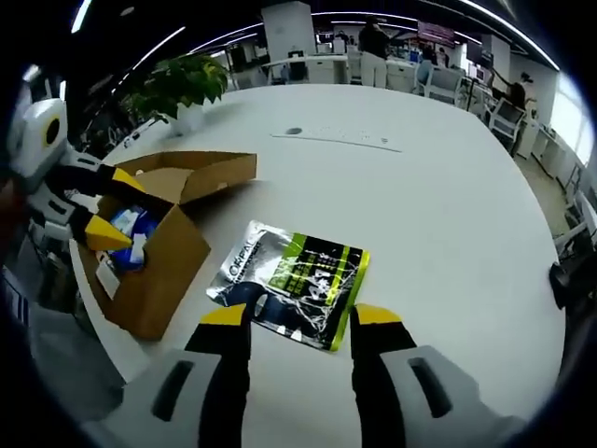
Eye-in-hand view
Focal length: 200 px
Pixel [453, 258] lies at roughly 19.5 cm from the camera.
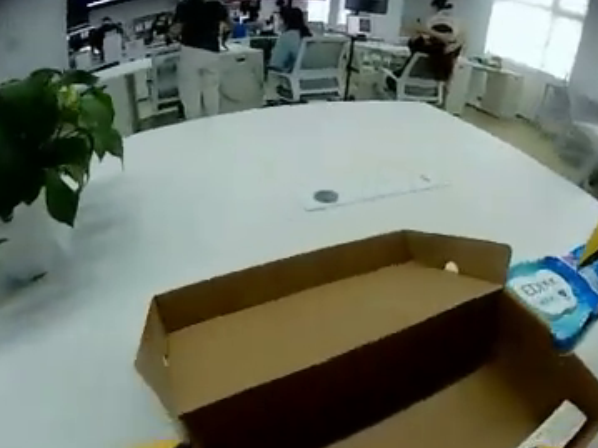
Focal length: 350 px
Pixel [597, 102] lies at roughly 290.4 cm from the camera.
